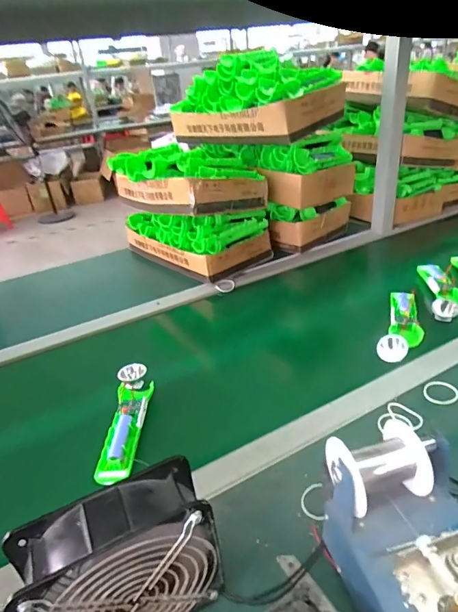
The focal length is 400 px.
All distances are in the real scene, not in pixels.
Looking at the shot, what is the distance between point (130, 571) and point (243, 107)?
916 millimetres

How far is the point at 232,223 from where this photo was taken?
39.23 inches

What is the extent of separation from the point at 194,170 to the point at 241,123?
0.546 ft

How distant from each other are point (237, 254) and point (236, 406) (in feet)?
1.336

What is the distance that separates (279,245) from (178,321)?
33.3 centimetres

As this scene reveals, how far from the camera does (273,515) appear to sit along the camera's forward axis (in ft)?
1.475

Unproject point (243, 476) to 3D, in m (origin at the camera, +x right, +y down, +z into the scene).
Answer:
(0.018, 0.208, 0.495)

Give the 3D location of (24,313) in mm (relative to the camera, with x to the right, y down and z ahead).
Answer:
(-563, 22, 1110)

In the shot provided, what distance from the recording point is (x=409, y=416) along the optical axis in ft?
1.828

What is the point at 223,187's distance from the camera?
0.882 meters

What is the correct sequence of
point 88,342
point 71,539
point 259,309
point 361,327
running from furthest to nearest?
point 361,327
point 259,309
point 88,342
point 71,539

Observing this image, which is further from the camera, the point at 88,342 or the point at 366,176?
the point at 366,176

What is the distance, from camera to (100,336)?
93.7 cm

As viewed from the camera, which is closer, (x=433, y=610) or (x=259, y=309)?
(x=433, y=610)

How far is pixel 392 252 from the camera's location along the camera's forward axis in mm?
1220

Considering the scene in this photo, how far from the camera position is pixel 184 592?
35.0 centimetres

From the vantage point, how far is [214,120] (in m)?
1.008

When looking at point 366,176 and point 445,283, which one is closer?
point 445,283

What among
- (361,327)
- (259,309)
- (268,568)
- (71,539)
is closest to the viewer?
(71,539)

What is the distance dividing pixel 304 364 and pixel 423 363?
0.528 m

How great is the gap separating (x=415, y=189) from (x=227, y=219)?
1.886 ft

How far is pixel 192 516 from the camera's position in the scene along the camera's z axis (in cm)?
31.0

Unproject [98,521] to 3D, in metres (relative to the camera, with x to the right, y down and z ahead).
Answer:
(-0.099, 0.162, 0.304)
